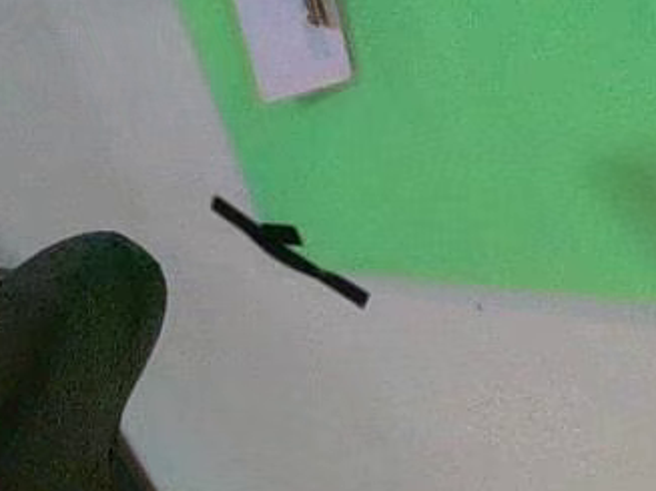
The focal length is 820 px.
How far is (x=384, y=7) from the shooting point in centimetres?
38.9

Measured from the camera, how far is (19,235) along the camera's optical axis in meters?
0.705

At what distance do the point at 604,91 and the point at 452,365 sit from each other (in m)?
0.235

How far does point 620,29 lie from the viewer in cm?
34.3

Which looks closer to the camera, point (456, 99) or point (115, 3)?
point (456, 99)

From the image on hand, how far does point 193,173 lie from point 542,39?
25.6 cm

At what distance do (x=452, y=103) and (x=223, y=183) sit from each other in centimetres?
17.9

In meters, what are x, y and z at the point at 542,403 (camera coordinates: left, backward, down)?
(-0.137, -0.522, 0.101)

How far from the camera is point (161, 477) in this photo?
86.0 centimetres

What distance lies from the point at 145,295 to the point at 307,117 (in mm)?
365

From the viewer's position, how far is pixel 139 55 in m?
0.487

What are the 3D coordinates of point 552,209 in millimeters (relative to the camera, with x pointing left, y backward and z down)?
(-116, -418, -19)

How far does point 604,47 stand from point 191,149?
0.883ft

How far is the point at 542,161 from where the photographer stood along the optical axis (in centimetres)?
40.3

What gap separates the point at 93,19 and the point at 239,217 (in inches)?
6.02

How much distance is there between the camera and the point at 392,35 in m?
0.397

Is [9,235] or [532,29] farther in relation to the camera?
[9,235]

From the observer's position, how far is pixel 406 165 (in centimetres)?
44.5

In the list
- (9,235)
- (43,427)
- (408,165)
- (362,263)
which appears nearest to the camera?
(43,427)

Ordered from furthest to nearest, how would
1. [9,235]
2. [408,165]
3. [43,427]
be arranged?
[9,235]
[408,165]
[43,427]

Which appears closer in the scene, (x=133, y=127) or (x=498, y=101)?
(x=498, y=101)

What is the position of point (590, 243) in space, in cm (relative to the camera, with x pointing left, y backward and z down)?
(-13.6, -42.1, -0.1)

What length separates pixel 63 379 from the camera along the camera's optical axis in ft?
0.246
